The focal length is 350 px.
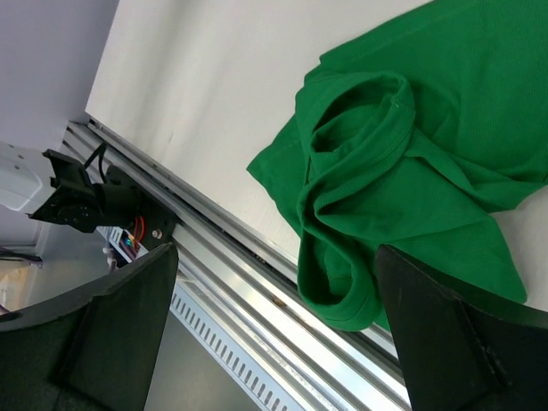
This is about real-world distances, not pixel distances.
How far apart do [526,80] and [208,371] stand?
444mm

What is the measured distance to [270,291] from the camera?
0.39 m

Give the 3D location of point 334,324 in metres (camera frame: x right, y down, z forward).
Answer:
(0.052, 0.102, 0.297)

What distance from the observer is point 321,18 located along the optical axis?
1.245ft

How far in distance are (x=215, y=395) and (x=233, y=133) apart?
1.070 ft

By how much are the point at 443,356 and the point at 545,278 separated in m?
0.22

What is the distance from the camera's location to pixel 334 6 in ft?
1.22

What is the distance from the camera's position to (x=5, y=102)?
62.9cm

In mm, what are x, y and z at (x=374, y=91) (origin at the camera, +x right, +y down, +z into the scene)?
(86, -98, 297)

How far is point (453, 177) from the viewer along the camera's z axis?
259mm

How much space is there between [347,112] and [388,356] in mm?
222

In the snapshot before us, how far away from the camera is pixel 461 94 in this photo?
0.28m

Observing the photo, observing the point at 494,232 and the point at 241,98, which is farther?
the point at 241,98

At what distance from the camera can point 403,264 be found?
11.9 cm

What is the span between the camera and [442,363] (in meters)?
0.09

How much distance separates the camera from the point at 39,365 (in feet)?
0.21

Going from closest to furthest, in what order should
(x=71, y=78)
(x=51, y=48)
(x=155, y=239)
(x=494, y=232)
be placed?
(x=494, y=232) < (x=155, y=239) < (x=51, y=48) < (x=71, y=78)

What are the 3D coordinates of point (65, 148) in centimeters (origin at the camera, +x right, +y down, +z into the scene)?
(-42.9, -11.7, 72.0)

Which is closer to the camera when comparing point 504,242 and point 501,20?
point 504,242

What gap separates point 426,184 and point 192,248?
12.36 inches

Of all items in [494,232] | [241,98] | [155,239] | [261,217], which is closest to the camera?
[494,232]

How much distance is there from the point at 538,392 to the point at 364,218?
0.22 m

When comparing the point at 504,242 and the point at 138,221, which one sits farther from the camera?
the point at 138,221
